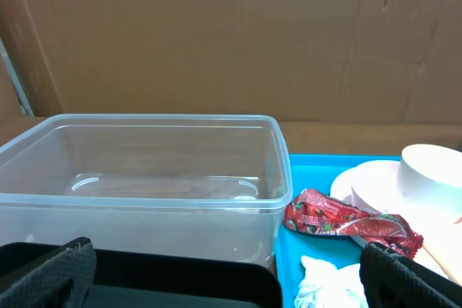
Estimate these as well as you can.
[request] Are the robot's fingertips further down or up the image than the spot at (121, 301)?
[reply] Up
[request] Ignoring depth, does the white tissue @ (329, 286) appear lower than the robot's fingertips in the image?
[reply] Yes
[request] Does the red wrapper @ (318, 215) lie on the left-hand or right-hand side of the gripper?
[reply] Right
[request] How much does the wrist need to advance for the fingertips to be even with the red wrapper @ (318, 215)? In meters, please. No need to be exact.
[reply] About 0.16m
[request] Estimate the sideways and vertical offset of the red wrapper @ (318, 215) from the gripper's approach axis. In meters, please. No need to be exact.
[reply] Right 0.09m, down 0.11m
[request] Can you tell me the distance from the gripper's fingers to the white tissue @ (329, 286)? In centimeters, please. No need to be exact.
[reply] About 17cm
